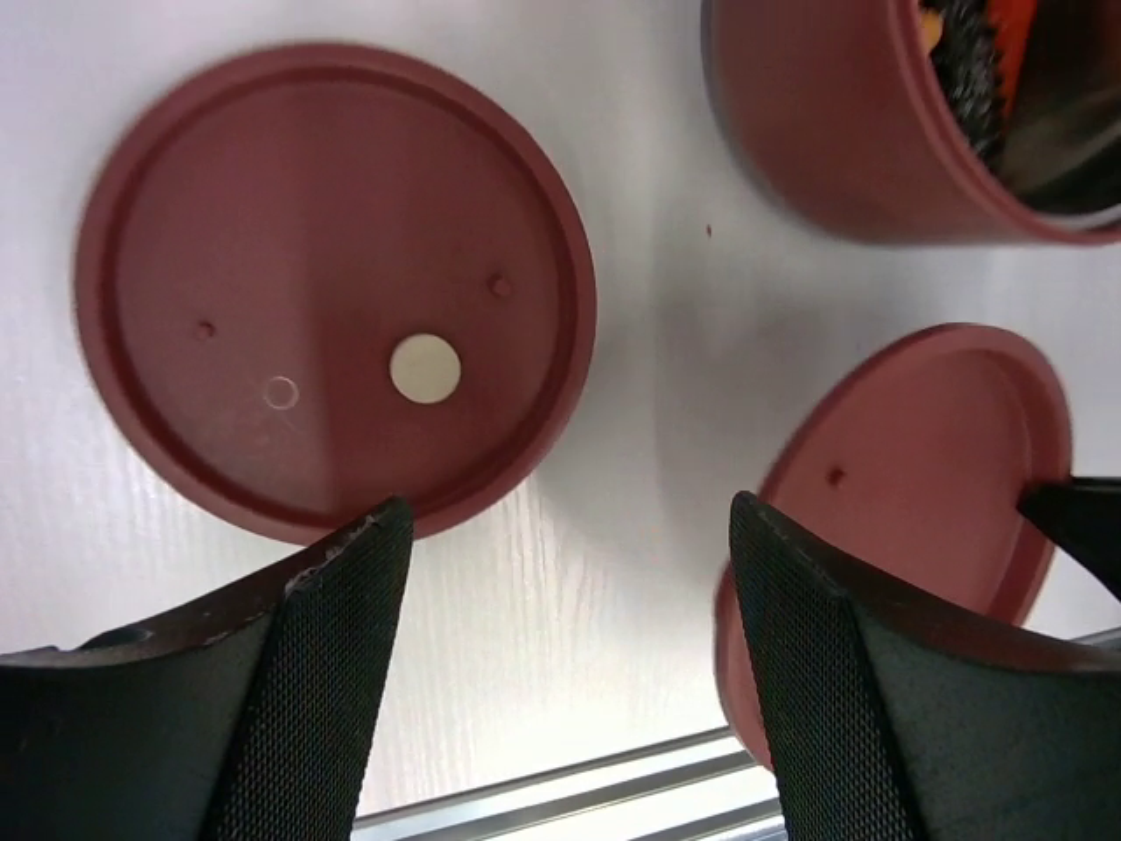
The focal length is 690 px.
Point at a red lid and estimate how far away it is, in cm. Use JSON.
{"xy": [324, 211], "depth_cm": 20.1}
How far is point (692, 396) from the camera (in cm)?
25.6
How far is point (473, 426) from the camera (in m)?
0.222
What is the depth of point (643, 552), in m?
0.263
